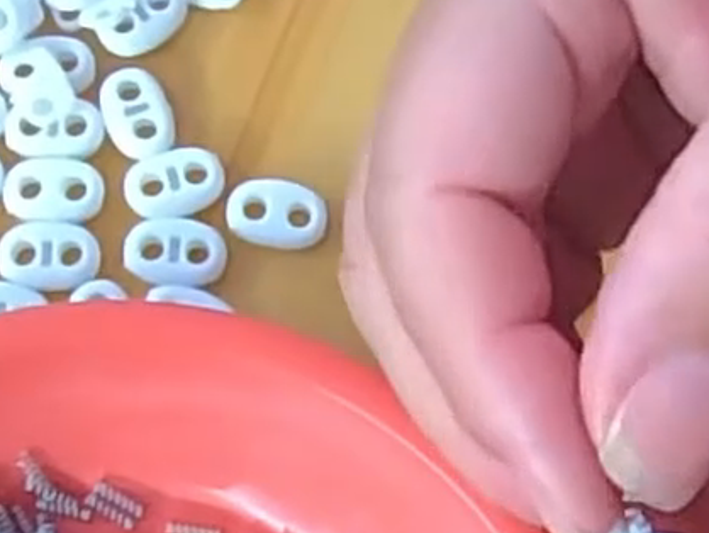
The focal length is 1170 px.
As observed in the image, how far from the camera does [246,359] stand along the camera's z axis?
9.22 inches

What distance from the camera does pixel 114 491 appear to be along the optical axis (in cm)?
24.6

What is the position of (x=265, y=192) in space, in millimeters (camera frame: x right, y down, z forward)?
(-20, -17, 261)

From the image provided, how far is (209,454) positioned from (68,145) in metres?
0.077

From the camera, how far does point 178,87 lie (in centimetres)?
27.2

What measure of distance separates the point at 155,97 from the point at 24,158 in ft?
0.108

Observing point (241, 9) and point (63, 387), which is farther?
point (241, 9)

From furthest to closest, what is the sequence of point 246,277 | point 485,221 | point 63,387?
point 246,277 → point 63,387 → point 485,221

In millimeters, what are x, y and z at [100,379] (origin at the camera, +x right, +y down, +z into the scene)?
(-52, 23, 236)

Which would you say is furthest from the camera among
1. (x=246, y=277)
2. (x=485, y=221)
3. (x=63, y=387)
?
(x=246, y=277)

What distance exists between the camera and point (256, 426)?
239mm

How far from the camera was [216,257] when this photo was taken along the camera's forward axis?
25.6 cm

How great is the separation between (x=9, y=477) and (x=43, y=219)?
0.056m

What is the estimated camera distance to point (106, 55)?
0.268 metres

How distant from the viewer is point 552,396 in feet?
0.415

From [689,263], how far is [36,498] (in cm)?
16.4

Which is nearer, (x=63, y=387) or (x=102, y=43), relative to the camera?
(x=63, y=387)

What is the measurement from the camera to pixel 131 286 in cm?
25.5

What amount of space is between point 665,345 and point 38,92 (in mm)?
178

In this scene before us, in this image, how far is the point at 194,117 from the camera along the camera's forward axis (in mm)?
270

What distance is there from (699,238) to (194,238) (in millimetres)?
152

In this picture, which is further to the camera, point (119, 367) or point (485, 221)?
point (119, 367)

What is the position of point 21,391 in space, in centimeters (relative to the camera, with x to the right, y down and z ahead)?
(-6.7, 2.5, 23.3)
